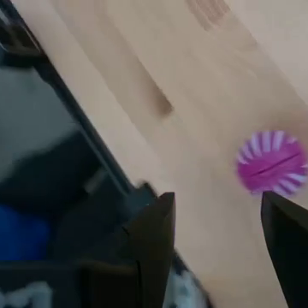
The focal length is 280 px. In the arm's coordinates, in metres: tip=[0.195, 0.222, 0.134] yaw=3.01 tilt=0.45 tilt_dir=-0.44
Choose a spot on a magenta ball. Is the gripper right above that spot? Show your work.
Magenta ball: pixel (273, 164)
Where the gripper would land: (266, 152)
Error right in the picture ≈ 0.005 m
Error up in the picture ≈ -0.008 m
Picture right, in the arm's axes = (cos(yaw), sin(yaw)) = (cos(3.01), sin(3.01)) = (-0.991, 0.131)
Picture up, in the arm's axes = (-sin(yaw), cos(yaw)) = (-0.131, -0.991)
Move = error right · picture right + error up · picture up = 0.005 · (-0.991, 0.131) + (-0.008) · (-0.131, -0.991) = (-0.004, 0.009) m
Target = tip + move = (0.195, 0.222) + (-0.004, 0.009) = (0.191, 0.231) m
Distance to move = √((-0.004)² + 0.009²) = 0.010 m
Lined up (within 0.02 m)? 0.010 < 0.02, so yes
